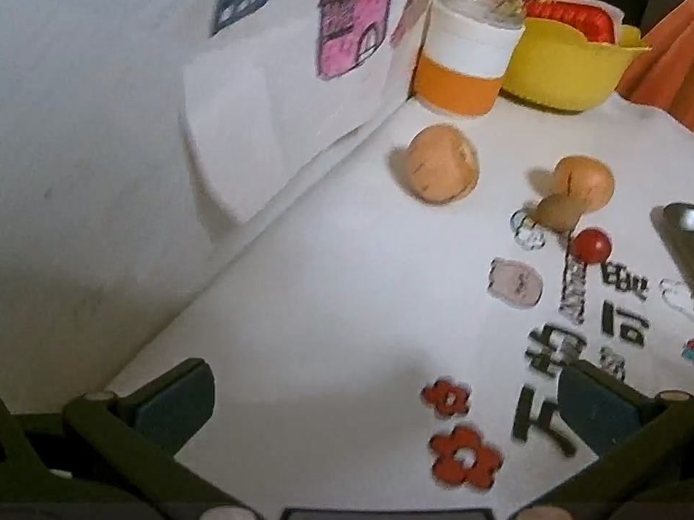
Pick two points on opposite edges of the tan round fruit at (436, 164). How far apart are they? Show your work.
True size ~ 4.8 cm
Edge pixels: (415, 135), (461, 198)
Apparent size = sqrt((461 - 415)**2 + (198 - 135)**2) = 78 px
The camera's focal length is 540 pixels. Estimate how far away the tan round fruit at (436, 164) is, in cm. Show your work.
Depth = focal length * true size / apparent size = 540 * 4.8 / 78 = 33.2 cm
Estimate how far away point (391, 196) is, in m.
0.343
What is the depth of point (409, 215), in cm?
33.2
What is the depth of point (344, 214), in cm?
31.5
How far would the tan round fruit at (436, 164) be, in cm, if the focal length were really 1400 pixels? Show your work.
Depth = focal length * true size / apparent size = 1400 * 4.8 / 78 = 86.2 cm
